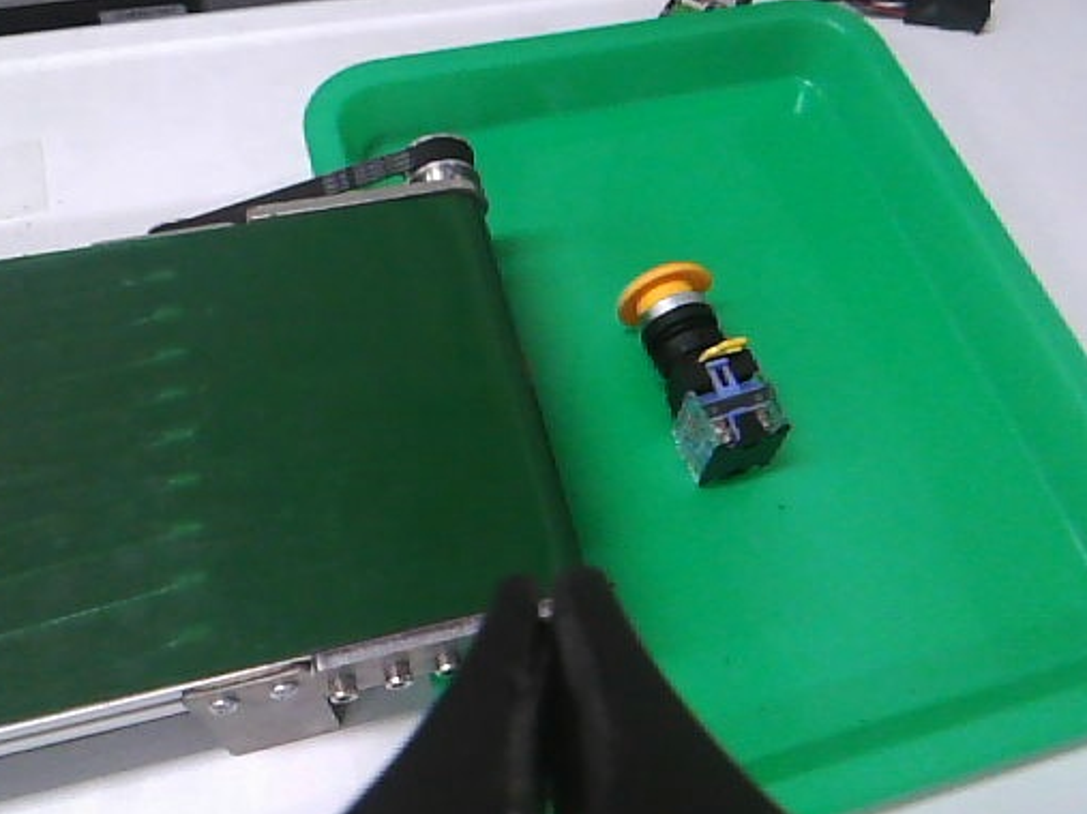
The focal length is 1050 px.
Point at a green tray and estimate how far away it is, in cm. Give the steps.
Location: (963, 581)
Endpoints: (552, 36), (1045, 748)
Apparent size = √((1045 − 552)² + (748 − 36)²) = 866 px
Real size ≈ 33.4 cm
Distance = focal length × real size ÷ apparent size = 1050 × 33.4 ÷ 866 = 40.5 cm
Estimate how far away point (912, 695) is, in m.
0.347
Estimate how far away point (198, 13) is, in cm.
51.6
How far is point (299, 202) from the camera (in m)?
0.358
